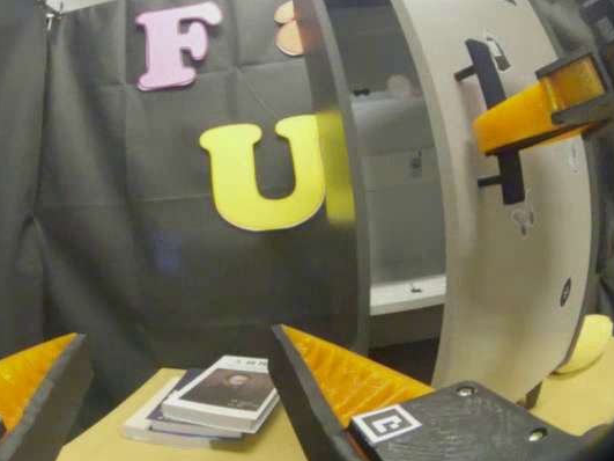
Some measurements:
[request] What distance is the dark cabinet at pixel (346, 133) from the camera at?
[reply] 482 millimetres
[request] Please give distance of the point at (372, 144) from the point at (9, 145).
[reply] 1009 millimetres
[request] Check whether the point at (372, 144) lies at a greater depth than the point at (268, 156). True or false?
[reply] false
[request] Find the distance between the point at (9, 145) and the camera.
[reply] 791 millimetres
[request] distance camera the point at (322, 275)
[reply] 1016 millimetres
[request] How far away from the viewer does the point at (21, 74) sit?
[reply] 822 millimetres
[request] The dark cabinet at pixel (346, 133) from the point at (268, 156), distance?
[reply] 575 millimetres
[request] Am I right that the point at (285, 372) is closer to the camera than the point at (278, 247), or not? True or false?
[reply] true
